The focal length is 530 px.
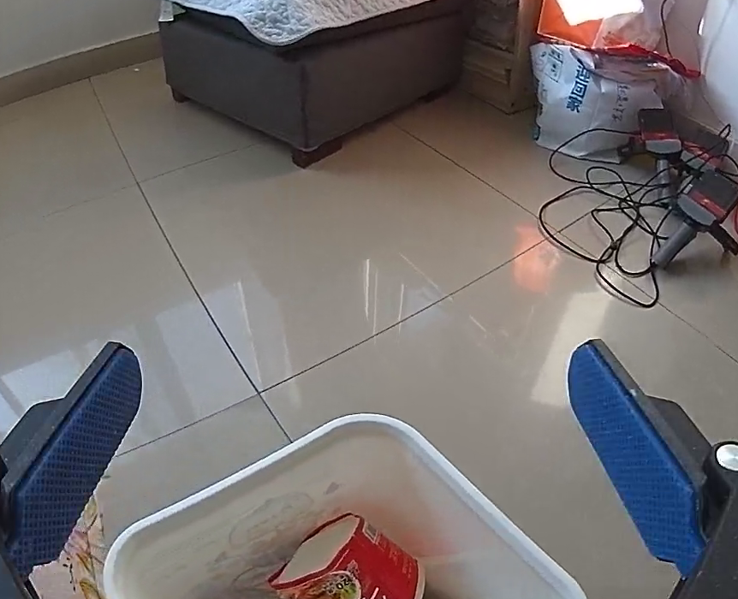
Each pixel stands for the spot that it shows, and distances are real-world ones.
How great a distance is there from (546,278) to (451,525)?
55.9 cm

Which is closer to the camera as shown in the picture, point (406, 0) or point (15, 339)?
point (15, 339)

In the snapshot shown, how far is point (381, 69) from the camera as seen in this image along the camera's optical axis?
3.334 ft

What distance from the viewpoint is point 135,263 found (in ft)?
2.688

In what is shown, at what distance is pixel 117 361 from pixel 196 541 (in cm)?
26.5

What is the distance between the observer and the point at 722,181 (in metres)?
0.791

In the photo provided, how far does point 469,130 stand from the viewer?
114.7cm

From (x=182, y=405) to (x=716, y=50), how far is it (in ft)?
4.136

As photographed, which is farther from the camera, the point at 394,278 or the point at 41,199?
the point at 41,199

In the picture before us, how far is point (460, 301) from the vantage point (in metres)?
0.778

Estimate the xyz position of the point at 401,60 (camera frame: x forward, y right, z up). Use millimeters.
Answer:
(1048, 73, 509)

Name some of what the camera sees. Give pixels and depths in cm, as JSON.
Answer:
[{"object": "red instant-noodle cup", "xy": [348, 594], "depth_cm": 34.7}, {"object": "grey ottoman", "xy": [316, 38], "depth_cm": 85.6}, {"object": "white trash bin", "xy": [555, 584], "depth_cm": 26.0}]

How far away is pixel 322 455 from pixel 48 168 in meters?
1.053

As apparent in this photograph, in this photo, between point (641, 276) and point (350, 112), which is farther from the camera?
point (350, 112)

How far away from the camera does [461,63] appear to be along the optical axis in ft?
4.047

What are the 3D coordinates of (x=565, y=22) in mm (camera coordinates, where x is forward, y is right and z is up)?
(977, 437, 585)

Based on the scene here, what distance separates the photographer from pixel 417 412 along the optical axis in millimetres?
650

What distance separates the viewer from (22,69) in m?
1.267
